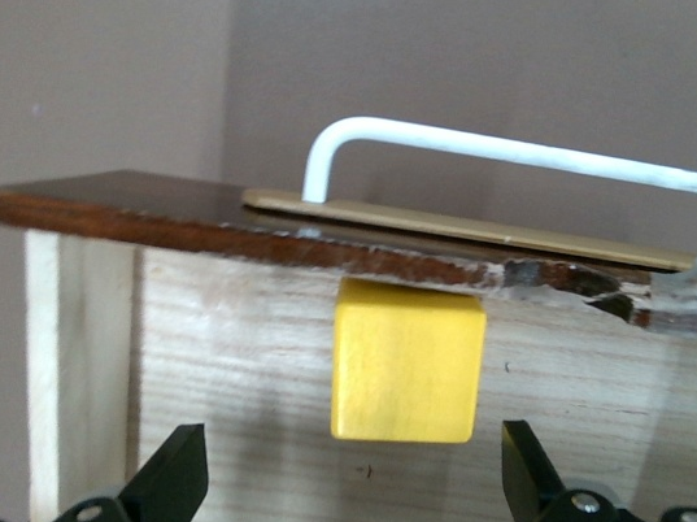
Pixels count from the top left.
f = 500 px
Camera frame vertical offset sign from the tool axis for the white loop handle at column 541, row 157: Up.
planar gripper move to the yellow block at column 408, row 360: 0.7 inches to the right, 1.1 inches up.
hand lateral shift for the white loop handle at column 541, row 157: 2.4 inches to the right.
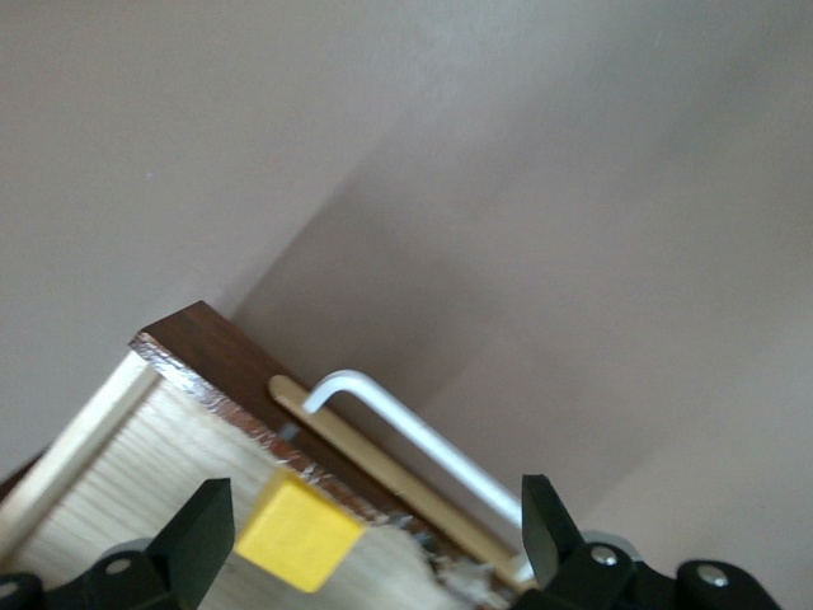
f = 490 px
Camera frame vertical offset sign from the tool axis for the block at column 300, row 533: Down.
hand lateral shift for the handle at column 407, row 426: 0.4 inches to the right.
